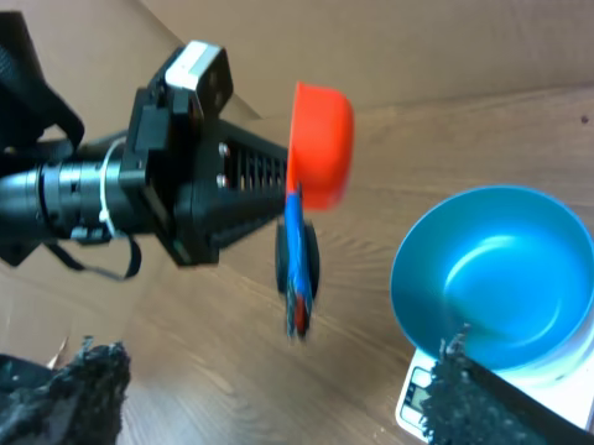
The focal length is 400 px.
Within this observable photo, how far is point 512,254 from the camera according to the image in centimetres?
39.3

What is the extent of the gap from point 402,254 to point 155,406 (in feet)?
1.86

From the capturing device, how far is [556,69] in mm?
477

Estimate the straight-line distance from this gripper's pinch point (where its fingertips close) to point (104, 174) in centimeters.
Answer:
15.7

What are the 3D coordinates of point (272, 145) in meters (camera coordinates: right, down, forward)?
(-0.014, -0.045, 0.231)

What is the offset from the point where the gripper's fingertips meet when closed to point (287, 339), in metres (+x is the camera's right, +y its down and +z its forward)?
(-0.011, 0.137, 0.494)

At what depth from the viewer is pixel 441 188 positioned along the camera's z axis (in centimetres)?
54.1

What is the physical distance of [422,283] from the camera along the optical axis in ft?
1.36

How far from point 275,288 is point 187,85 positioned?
0.45 meters

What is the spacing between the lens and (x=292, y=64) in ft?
2.40

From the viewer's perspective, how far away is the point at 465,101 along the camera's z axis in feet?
1.93

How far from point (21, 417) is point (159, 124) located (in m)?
0.16

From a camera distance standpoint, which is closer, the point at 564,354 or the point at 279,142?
the point at 564,354

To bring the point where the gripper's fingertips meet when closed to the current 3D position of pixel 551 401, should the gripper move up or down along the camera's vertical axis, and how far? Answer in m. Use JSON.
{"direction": "down", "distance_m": 0.111}

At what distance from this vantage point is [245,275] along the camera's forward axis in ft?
2.41

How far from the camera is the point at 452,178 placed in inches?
21.14

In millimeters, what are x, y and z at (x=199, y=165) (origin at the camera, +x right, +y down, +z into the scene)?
(-52, -31, 211)

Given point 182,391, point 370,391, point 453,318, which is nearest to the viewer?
point 453,318

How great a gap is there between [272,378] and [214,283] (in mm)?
273

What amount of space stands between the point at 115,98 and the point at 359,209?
59.3cm

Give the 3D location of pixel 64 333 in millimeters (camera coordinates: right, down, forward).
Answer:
(-522, 249, 881)

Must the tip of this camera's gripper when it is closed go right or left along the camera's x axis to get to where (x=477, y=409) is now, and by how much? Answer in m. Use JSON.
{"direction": "right", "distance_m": 0.037}

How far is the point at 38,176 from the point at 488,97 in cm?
55.8

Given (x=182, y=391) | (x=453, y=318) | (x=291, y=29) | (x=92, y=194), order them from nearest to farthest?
(x=92, y=194)
(x=453, y=318)
(x=291, y=29)
(x=182, y=391)

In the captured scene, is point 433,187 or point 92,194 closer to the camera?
point 92,194

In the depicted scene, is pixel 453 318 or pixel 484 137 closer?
pixel 453 318

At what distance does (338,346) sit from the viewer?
0.52 metres
